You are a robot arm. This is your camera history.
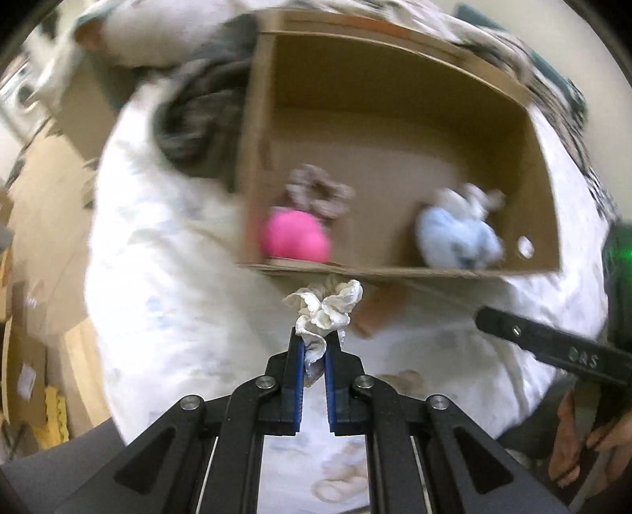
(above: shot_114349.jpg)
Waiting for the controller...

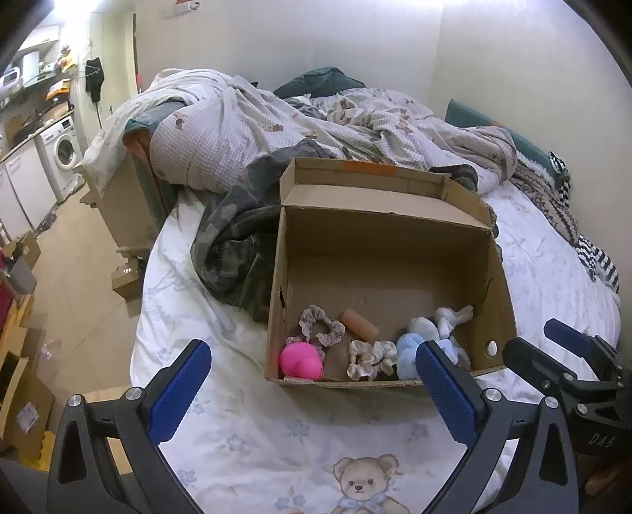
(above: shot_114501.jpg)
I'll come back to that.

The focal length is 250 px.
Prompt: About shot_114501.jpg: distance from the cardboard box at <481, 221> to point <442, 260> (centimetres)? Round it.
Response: 9

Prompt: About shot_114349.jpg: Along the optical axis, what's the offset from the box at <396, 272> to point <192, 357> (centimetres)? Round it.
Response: 5

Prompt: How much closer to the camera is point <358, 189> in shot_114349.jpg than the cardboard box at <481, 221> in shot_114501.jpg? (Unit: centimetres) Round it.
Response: 7

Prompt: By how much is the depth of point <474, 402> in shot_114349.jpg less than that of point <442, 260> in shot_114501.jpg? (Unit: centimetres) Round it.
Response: 17

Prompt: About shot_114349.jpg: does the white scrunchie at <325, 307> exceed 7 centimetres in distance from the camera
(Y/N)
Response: Y

